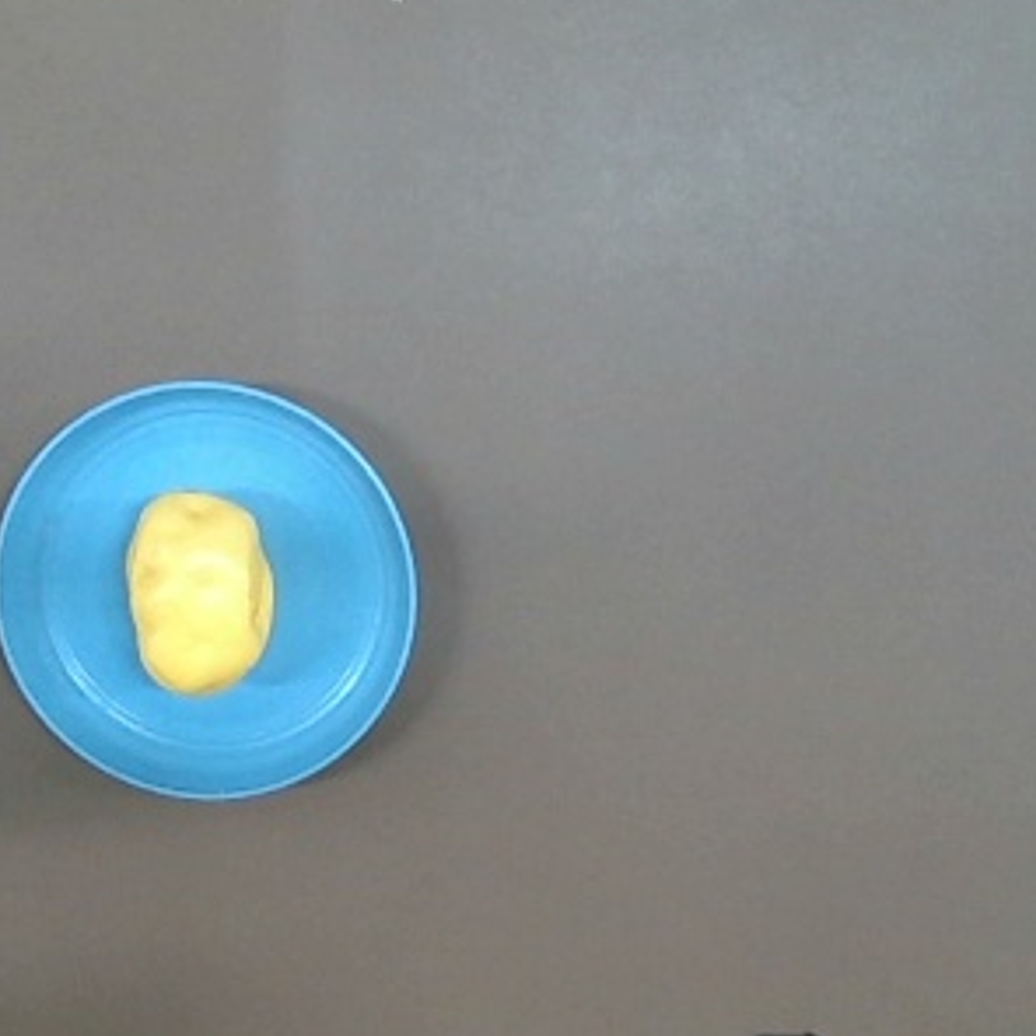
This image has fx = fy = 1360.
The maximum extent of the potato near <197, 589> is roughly 89 mm.
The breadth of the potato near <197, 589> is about 63 mm.
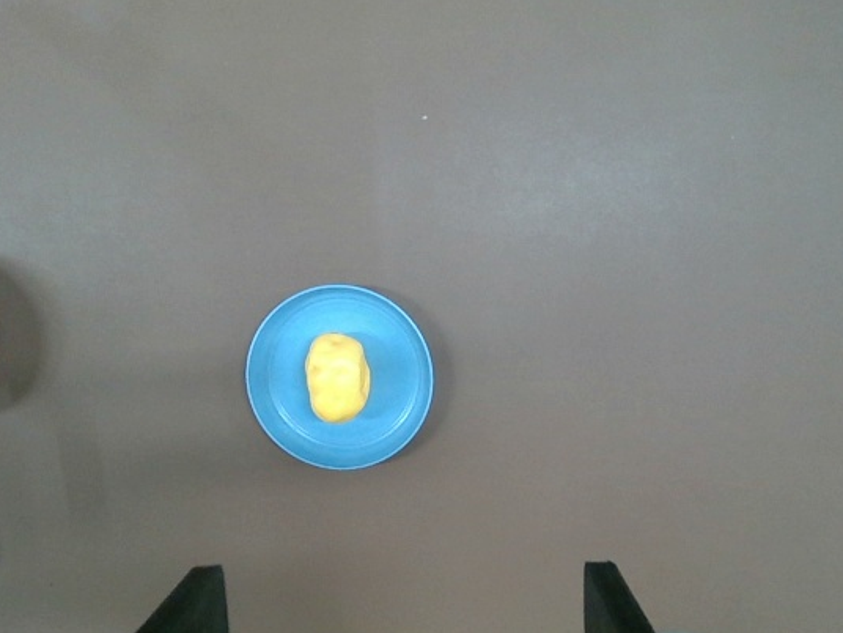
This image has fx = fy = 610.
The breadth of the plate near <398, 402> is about 198 mm.
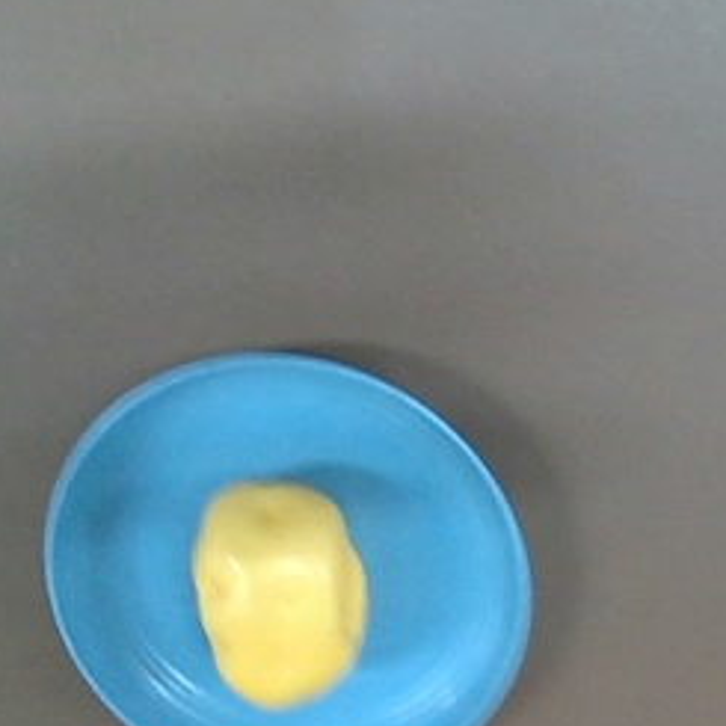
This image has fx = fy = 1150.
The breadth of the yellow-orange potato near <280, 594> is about 64 mm.
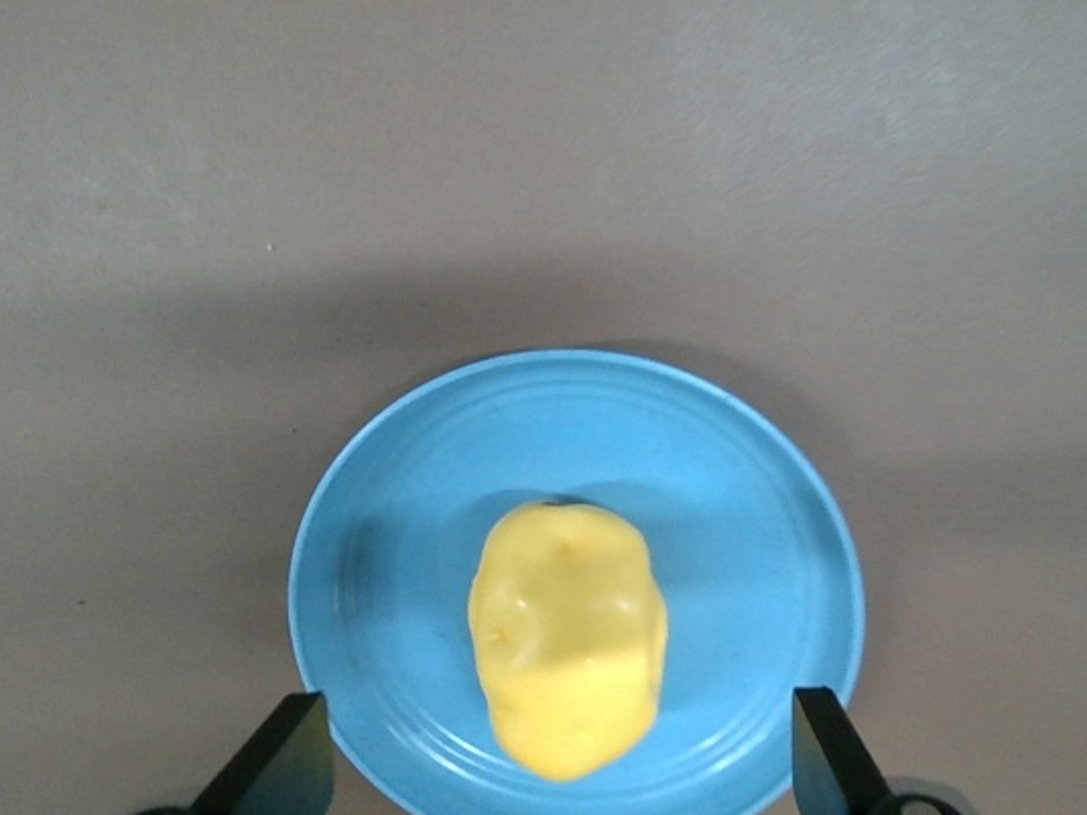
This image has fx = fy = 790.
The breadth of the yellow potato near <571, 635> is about 60 mm.
